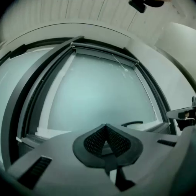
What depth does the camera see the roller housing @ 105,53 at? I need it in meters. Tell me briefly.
Around 0.512 metres.
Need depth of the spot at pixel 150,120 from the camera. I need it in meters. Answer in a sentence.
The camera is 0.296 metres from the spot at pixel 150,120.
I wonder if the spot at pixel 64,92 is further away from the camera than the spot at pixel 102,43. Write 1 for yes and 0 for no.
0
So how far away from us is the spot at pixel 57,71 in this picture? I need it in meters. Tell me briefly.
0.311 metres, roughly.
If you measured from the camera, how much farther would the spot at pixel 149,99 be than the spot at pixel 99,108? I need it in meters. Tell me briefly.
Roughly 0.120 metres farther from the camera.
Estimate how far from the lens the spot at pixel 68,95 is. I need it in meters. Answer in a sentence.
The spot at pixel 68,95 sits about 0.285 metres away.
